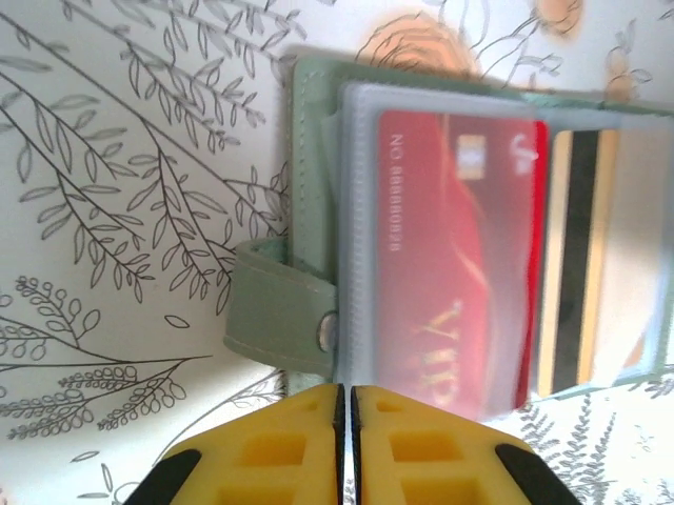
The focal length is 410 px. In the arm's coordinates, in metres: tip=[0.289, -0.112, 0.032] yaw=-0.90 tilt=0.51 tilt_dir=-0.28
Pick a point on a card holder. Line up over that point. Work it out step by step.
Card holder: at (308, 158)
Spot straight below the gripper: (336, 389)
Gap right in the picture ~ -0.001 m
Gap up in the picture ~ 0.056 m
Picture right, in the arm's axes = (cos(yaw), sin(yaw)) = (cos(-0.90), sin(-0.90)) = (0.622, -0.783)
Picture up, in the arm's axes = (-sin(yaw), cos(yaw)) = (0.783, 0.622)
Move = gap right * picture right + gap up * picture up = -0.001 * (0.622, -0.783) + 0.056 * (0.783, 0.622) = (0.043, 0.036) m
New position = tip + move = (0.289, -0.112) + (0.043, 0.036) = (0.332, -0.076) m
Length of the move = sqrt(0.043**2 + 0.036**2) = 0.056 m
Lined up already (within 0.02 m)? 0.056 >= 0.02, so no
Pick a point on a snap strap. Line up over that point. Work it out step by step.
Snap strap: at (276, 320)
Spot straight below the gripper: (336, 389)
Gap right in the picture ~ -0.014 m
Gap up in the picture ~ 0.020 m
Picture right, in the arm's axes = (cos(yaw), sin(yaw)) = (cos(-0.90), sin(-0.90)) = (0.622, -0.783)
Picture up, in the arm's axes = (-sin(yaw), cos(yaw)) = (0.783, 0.622)
Move = gap right * picture right + gap up * picture up = -0.014 * (0.622, -0.783) + 0.020 * (0.783, 0.622) = (0.007, 0.023) m
New position = tip + move = (0.289, -0.112) + (0.007, 0.023) = (0.296, -0.089) m
Length of the move = sqrt(0.007**2 + 0.023**2) = 0.024 m
Lined up already (within 0.02 m)? 0.024 >= 0.02, so no
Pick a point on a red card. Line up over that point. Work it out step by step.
Red card: at (453, 253)
Spot straight below the gripper: (336, 389)
Gap right in the picture ~ 0.030 m
Gap up in the picture ~ 0.032 m
Picture right, in the arm's axes = (cos(yaw), sin(yaw)) = (cos(-0.90), sin(-0.90)) = (0.622, -0.783)
Picture up, in the arm's axes = (-sin(yaw), cos(yaw)) = (0.783, 0.622)
Move = gap right * picture right + gap up * picture up = 0.030 * (0.622, -0.783) + 0.032 * (0.783, 0.622) = (0.044, -0.004) m
New position = tip + move = (0.289, -0.112) + (0.044, -0.004) = (0.333, -0.116) m
Length of the move = sqrt(0.044**2 + (-0.004)**2) = 0.044 m
Lined up already (within 0.02 m)? 0.044 >= 0.02, so no
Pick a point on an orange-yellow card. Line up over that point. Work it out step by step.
Orange-yellow card: at (593, 274)
Spot straight below the gripper: (336, 389)
Gap right in the picture ~ 0.092 m
Gap up in the picture ~ 0.019 m
Picture right, in the arm's axes = (cos(yaw), sin(yaw)) = (cos(-0.90), sin(-0.90)) = (0.622, -0.783)
Picture up, in the arm's axes = (-sin(yaw), cos(yaw)) = (0.783, 0.622)
Move = gap right * picture right + gap up * picture up = 0.092 * (0.622, -0.783) + 0.019 * (0.783, 0.622) = (0.072, -0.060) m
New position = tip + move = (0.289, -0.112) + (0.072, -0.060) = (0.361, -0.172) m
Length of the move = sqrt(0.072**2 + (-0.060)**2) = 0.094 m
Lined up already (within 0.02 m)? 0.094 >= 0.02, so no
